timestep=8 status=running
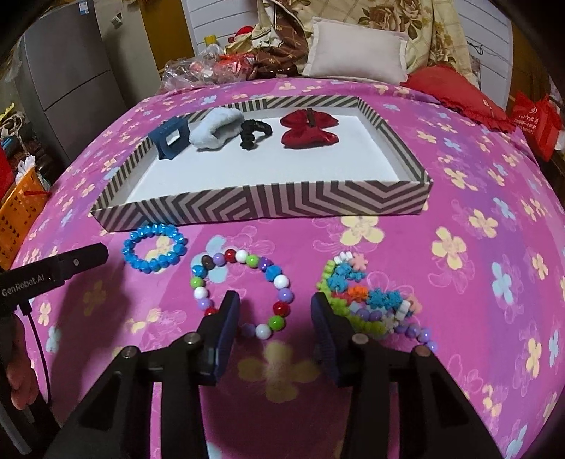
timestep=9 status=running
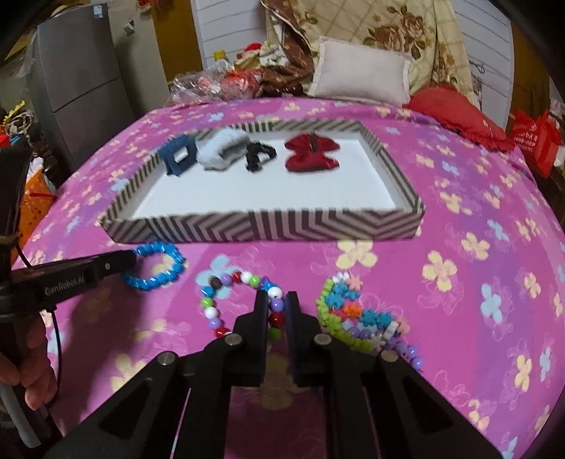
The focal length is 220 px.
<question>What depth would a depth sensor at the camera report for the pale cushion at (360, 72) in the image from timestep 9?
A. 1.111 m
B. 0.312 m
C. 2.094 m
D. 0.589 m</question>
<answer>D</answer>
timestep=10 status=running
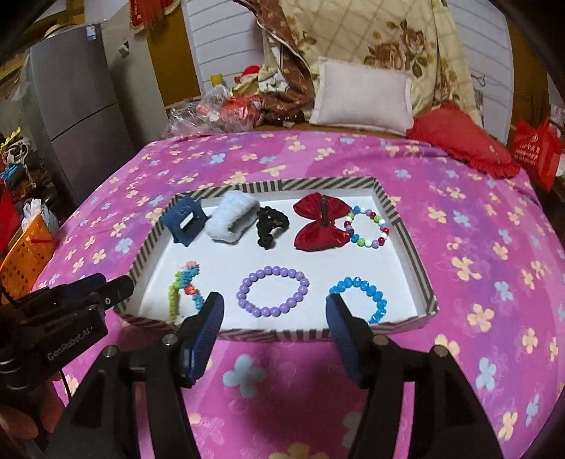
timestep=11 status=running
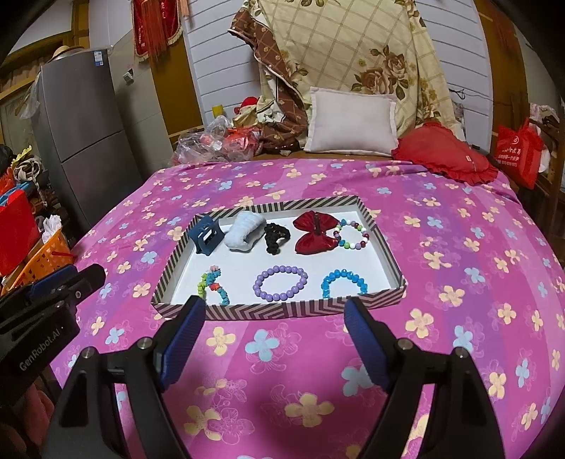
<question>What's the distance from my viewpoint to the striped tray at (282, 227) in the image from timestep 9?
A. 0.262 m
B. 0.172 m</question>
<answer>B</answer>
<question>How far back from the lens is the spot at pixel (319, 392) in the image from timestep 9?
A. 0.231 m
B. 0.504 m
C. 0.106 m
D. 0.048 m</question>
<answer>C</answer>
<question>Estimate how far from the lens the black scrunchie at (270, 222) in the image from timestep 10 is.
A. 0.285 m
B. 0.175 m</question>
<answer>A</answer>
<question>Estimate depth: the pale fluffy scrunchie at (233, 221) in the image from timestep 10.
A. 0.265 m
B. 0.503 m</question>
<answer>A</answer>
